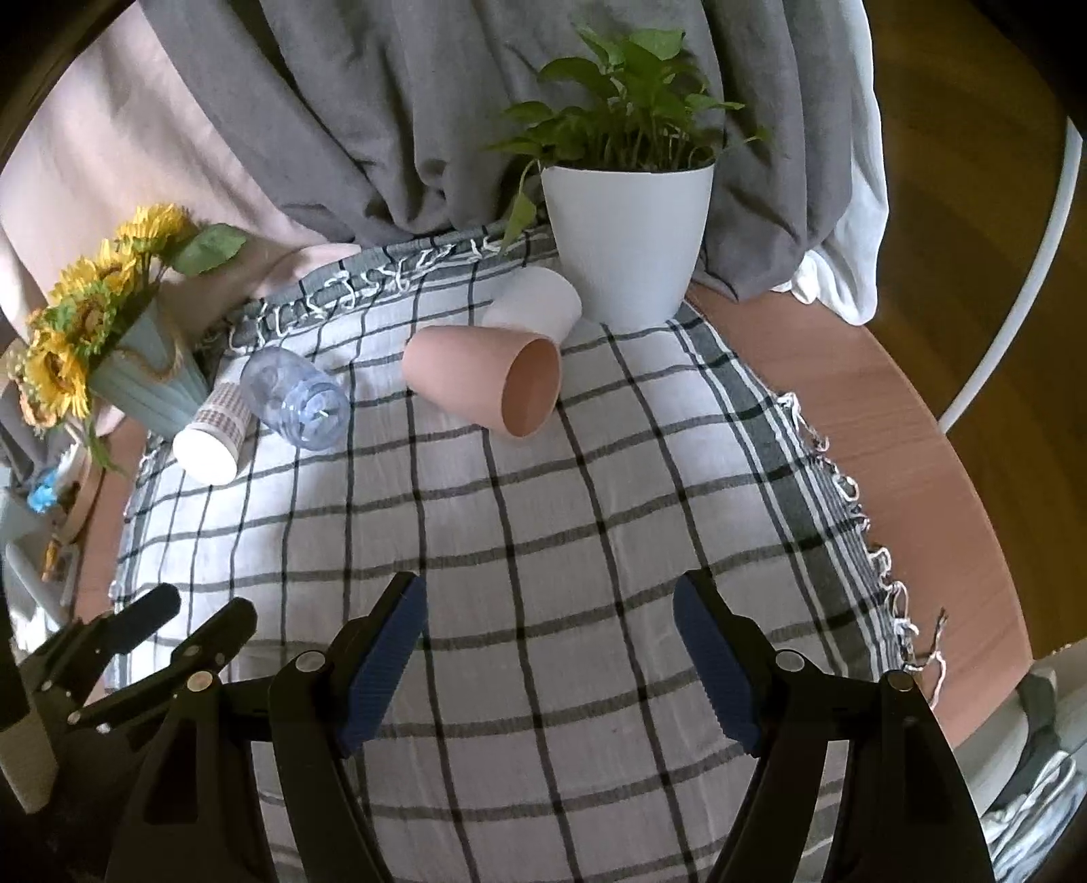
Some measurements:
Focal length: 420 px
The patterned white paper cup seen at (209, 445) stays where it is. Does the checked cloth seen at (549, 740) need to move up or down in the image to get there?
Up
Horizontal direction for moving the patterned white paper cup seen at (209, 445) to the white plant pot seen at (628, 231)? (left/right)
Right
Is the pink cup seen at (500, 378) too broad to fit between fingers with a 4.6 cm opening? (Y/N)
Y
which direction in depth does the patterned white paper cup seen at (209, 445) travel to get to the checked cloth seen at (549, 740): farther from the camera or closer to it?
Closer
